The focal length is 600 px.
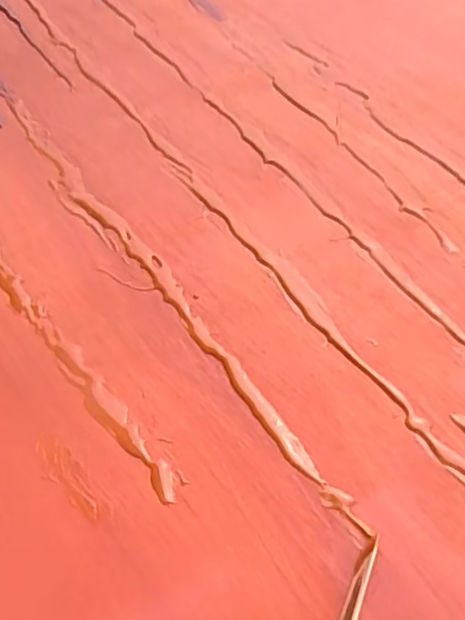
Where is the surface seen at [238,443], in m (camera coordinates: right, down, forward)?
(0.004, 0.093, 0.397)

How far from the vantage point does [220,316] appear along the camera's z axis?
0.455 meters

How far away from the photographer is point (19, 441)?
40.4 cm

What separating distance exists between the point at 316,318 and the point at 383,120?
0.687 feet

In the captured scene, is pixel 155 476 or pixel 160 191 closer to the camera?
pixel 155 476

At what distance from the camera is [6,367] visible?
43.7cm

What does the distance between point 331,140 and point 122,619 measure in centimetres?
41.9

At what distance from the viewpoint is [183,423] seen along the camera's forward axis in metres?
0.407

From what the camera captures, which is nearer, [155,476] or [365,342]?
[155,476]

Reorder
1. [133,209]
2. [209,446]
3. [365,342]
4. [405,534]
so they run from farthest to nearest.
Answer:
1. [133,209]
2. [365,342]
3. [209,446]
4. [405,534]

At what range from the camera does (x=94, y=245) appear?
19.48 inches

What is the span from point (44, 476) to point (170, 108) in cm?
34.8

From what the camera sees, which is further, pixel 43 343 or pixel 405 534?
pixel 43 343

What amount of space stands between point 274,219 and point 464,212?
153 millimetres

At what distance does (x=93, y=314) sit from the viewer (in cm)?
45.8

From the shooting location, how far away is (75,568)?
1.167ft

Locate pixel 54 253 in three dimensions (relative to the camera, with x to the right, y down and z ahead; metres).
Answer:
(-0.142, -0.040, 0.491)

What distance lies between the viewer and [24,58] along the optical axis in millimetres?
614

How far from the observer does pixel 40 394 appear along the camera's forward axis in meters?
0.425

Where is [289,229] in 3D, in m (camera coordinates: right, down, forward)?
(0.045, -0.059, 0.493)

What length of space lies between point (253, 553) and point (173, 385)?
132 mm

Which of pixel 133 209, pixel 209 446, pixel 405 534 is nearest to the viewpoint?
pixel 405 534

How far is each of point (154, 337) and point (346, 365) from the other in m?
0.143
